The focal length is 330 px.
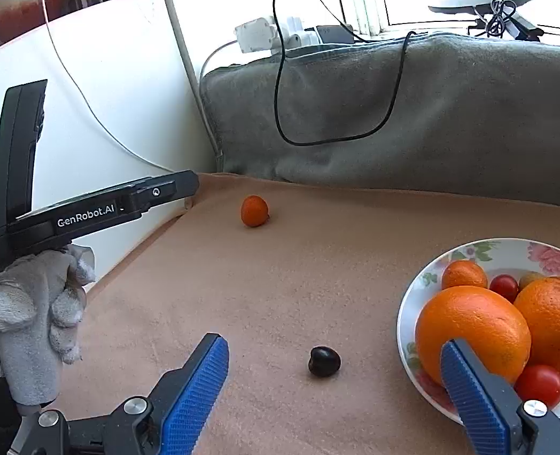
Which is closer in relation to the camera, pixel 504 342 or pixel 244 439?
pixel 504 342

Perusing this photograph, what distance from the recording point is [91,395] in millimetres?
270

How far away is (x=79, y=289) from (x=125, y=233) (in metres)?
0.293

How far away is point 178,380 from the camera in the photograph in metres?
0.087

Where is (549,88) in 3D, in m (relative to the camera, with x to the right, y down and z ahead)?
(0.241, -0.139, 0.210)

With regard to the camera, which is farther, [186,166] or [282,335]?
[186,166]

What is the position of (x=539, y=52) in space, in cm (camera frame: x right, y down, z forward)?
(23.1, -17.5, 20.4)

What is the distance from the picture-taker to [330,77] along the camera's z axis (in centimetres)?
34.8

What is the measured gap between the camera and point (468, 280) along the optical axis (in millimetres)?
205

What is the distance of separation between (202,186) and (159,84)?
19.1 cm

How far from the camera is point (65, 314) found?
18.5 cm

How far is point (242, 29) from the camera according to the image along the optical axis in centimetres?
44.7

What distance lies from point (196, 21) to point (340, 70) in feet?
1.057

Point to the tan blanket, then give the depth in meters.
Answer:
[330, 450], 0.176 meters

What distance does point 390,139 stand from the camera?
1.130 ft

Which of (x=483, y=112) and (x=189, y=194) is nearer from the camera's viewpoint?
(x=189, y=194)

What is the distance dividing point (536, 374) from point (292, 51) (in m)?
0.397

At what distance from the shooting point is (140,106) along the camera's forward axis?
18.15 inches
